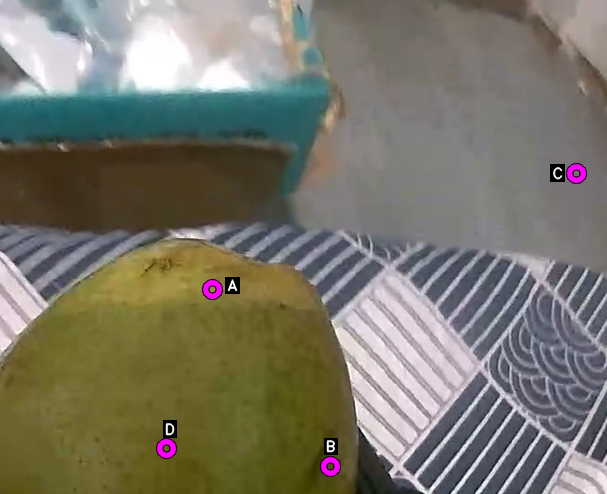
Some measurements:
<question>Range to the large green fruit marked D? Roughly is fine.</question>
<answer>3 inches</answer>
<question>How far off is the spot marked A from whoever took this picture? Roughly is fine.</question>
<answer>3 inches</answer>
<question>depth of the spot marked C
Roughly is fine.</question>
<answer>46 inches</answer>
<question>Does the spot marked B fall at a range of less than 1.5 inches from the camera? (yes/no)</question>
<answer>no</answer>
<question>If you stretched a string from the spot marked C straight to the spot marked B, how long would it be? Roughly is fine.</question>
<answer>50 inches</answer>
